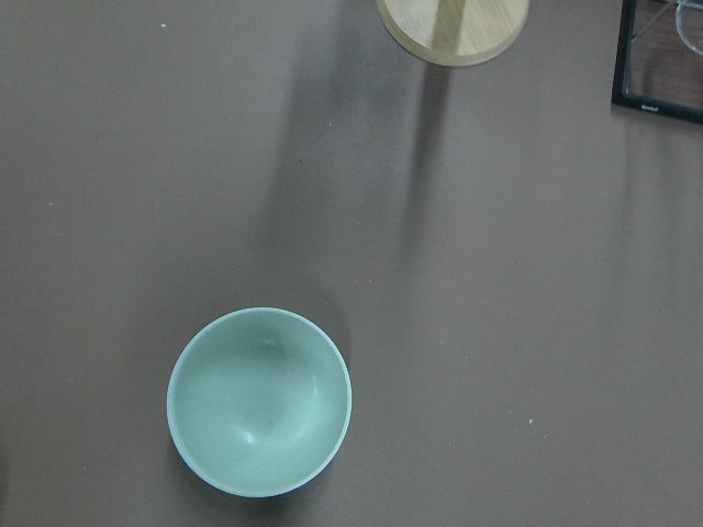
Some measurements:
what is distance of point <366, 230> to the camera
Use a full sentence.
Point <366, 230> lies at roughly 45.9 cm from the camera.

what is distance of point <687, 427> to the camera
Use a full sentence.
Point <687, 427> lies at roughly 44.8 cm from the camera.

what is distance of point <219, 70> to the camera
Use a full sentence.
Point <219, 70> lies at roughly 47.4 cm from the camera.

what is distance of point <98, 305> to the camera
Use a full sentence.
Point <98, 305> lies at roughly 43.2 cm from the camera.

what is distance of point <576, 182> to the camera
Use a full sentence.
Point <576, 182> lies at roughly 47.9 cm from the camera.

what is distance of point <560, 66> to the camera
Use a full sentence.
Point <560, 66> lies at roughly 49.7 cm from the camera.

